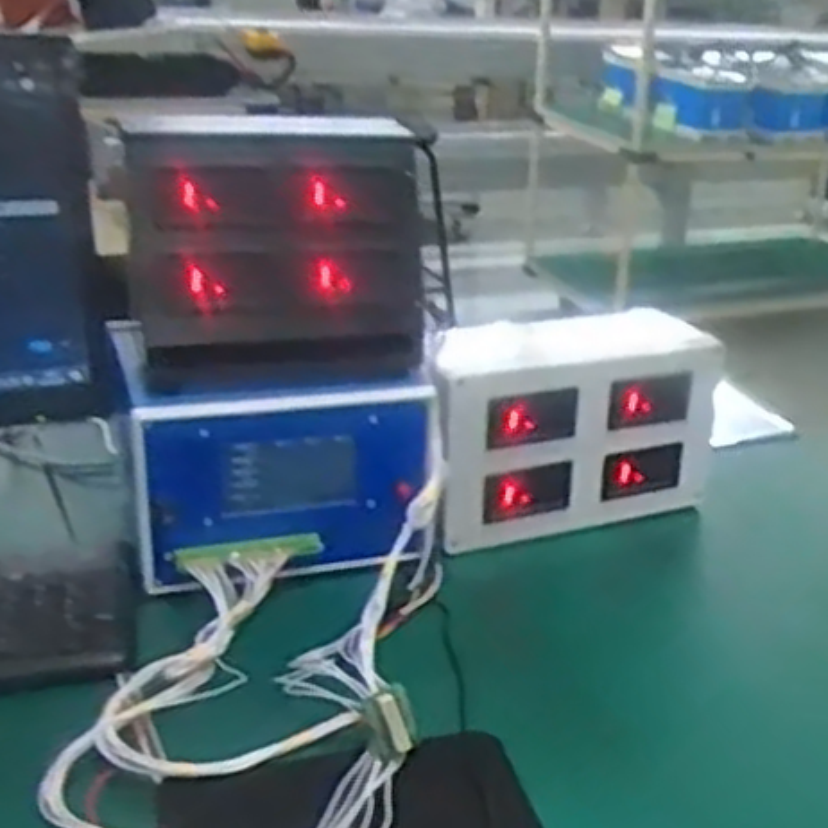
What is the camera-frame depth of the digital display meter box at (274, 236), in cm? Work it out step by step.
Edge pixels: (127, 253), (422, 253)
Physical size parallel to the image plane: about 20.9 cm
Apparent size = 422 - 127 = 295 px
Focal length: about 1210 px
Depth = focal length * physical size / apparent size = 1210 * 20.9 / 295 = 85.7 cm
